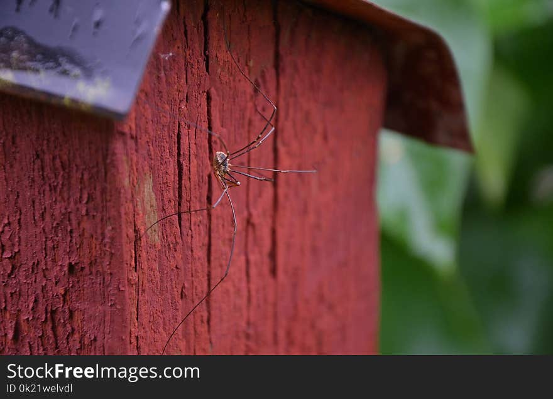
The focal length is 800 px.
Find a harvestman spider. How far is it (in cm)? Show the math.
Location: (228, 171)
Edges: (163, 352), (223, 18)
Span in the image = sqrt((223 - 163)**2 + (352 - 18)**2) = 339 px
Physical span ~ 9.0 cm
Distance from the camera = focal length * physical span / span in the image = 800 * 9.0 / 339 = 21.2 cm
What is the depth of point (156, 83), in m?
0.18
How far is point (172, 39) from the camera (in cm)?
18.1
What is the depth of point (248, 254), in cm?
22.6
